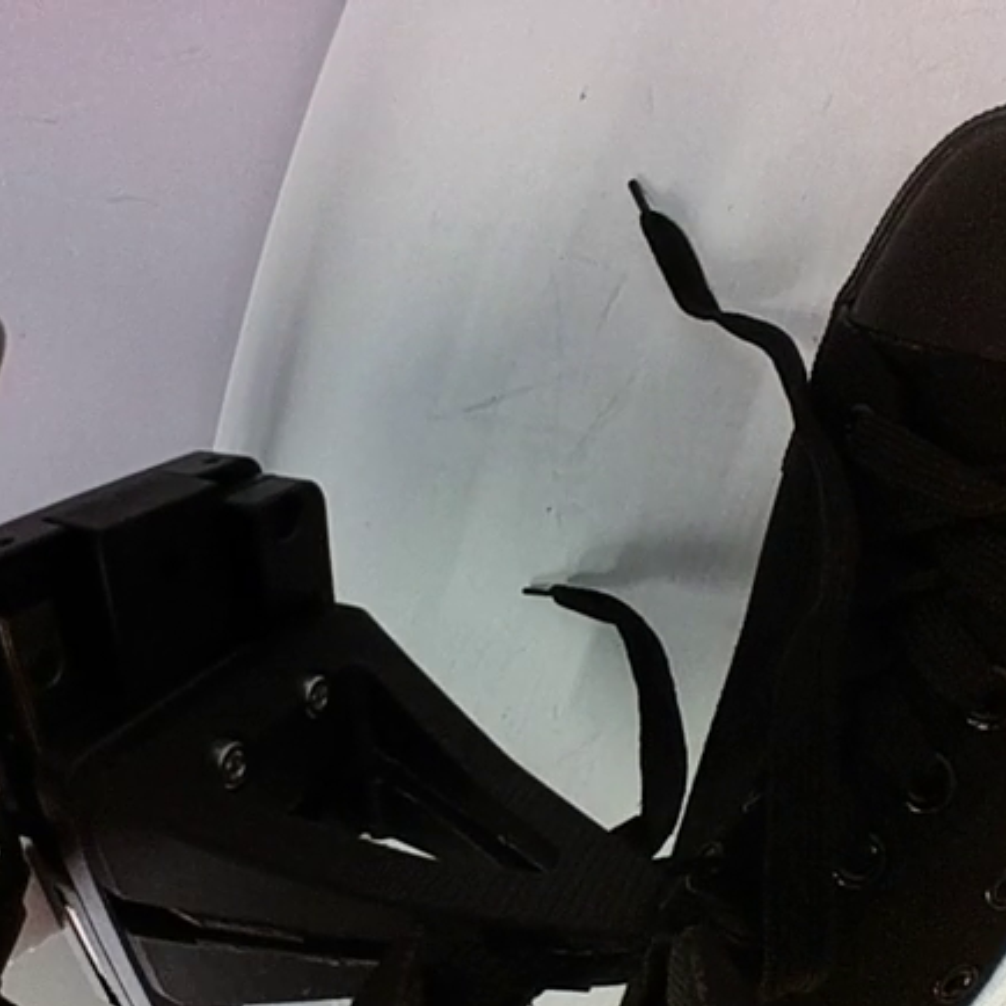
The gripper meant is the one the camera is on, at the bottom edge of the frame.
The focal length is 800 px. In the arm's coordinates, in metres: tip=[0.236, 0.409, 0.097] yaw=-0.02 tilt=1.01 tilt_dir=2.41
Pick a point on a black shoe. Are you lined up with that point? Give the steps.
Black shoe: pixel (997, 550)
Where the gripper would land if lowered straight down: (588, 952)
Offset right in the picture ≈ 0.036 m
Offset up in the picture ≈ 0.053 m
Picture right, in the arm's axes = (cos(yaw), sin(yaw)) = (cos(-0.02), sin(-0.02)) = (1.000, -0.020)
Picture up, in the arm's axes = (-sin(yaw), cos(yaw)) = (0.020, 1.000)
Move = offset right × picture right + offset up × picture up = 0.036 × (1.000, -0.020) + 0.053 × (0.020, 1.000) = (0.037, 0.052) m
New position = tip + move = (0.236, 0.409) + (0.037, 0.052) = (0.273, 0.461) m
Length of the move = √(0.037² + 0.052²) = 0.064 m
Lined up (within 0.02 m)? 0.064 ≥ 0.02, so no
